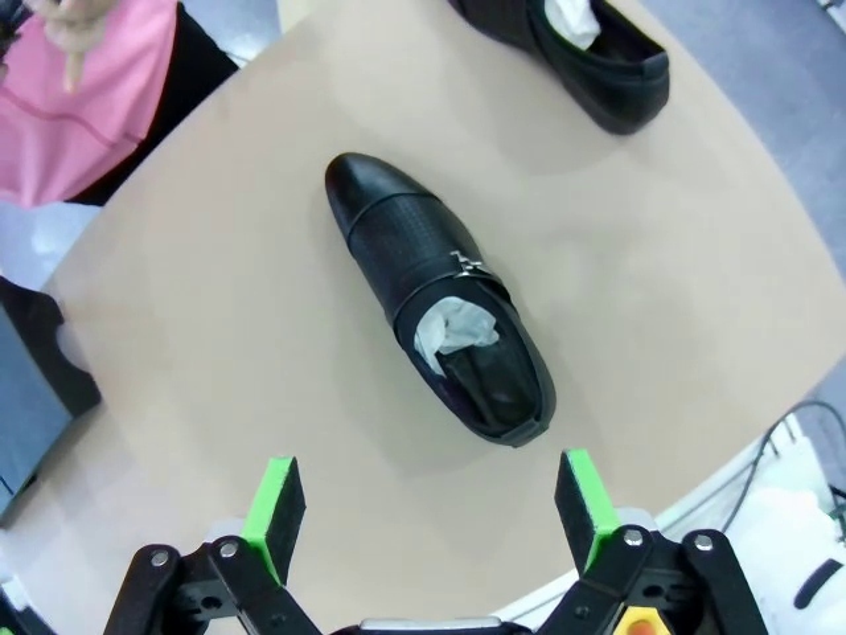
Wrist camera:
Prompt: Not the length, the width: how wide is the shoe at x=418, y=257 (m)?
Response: 0.076m

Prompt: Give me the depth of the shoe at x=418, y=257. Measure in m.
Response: 0.331m

